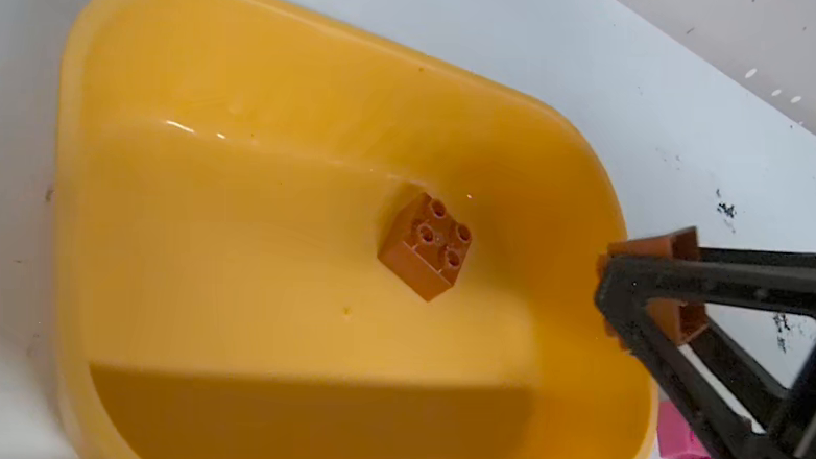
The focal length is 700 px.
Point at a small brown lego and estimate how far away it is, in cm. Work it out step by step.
Pixel: (423, 249)
Endpoints: (394, 217), (458, 274)
Span in the image = sqrt((458 - 394)^2 + (274 - 217)^2) = 86 px
Actual span: about 3.7 cm
Depth = focal length * actual span / span in the image = 700 * 3.7 / 86 = 30.1 cm
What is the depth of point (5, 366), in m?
0.218
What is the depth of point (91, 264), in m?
0.239
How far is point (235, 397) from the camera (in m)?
0.258
